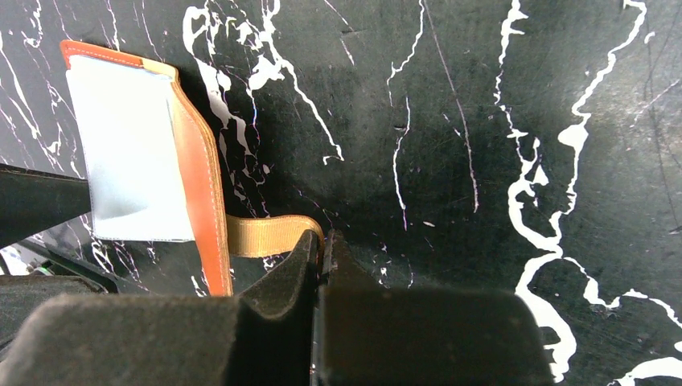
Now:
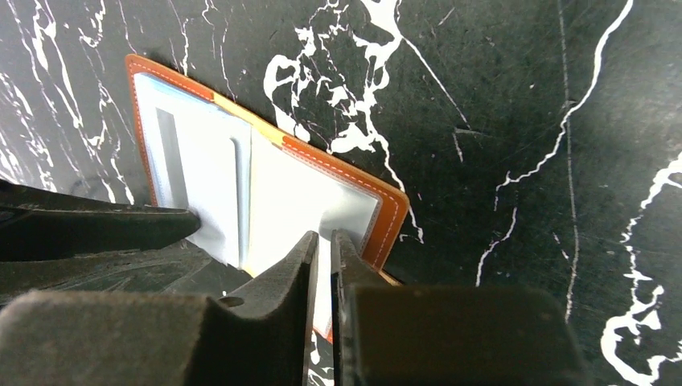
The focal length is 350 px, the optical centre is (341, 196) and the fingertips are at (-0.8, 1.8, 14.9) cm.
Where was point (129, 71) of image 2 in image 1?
[66, 58]
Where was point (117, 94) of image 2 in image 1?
[63, 89]
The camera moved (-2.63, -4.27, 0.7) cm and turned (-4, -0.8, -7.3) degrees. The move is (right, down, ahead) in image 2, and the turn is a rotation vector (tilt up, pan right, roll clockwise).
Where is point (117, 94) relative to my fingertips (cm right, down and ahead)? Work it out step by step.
Match in image 1: (63, 89)
Lens distortion: small
With the camera's turn undone = (63, 89) rotated by (4, 0.8, 7.3) degrees = (81, 28)
Shift in y = 28 - 94 = -66 px
Pixels from centre = 28 - 196 = -168 px
Depth = (focal length * move down - pixels from centre * move ahead) / shift = (350 * (-4.27) - (-168) * 0.7) / (-66) = (-1494.5 - (-117.6)) / (-66) = -1376.9 / (-66) = 20.9 cm
Right of the camera ≈ -13.6 cm
Down from the camera ≈ -6.2 cm
Offset = (right, down, depth) - fingertips = (-13.6, -6.2, 20.9) - (-0.8, 1.8, 14.9) = (-12.8, -8.0, 6.0) cm
Between the fingers? no
